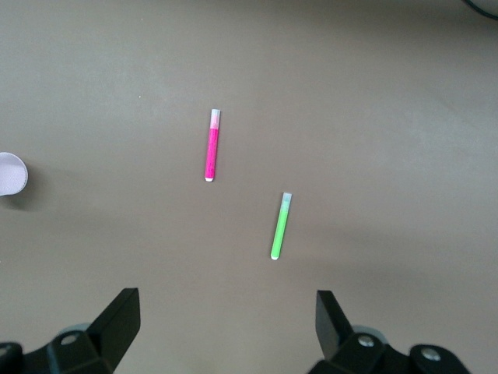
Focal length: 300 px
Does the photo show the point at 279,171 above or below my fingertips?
above

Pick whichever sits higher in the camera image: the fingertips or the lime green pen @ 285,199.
the lime green pen @ 285,199

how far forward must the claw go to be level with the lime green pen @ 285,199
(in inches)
about 16.2 inches

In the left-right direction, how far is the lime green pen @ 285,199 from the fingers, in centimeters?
right by 8.1 centimeters

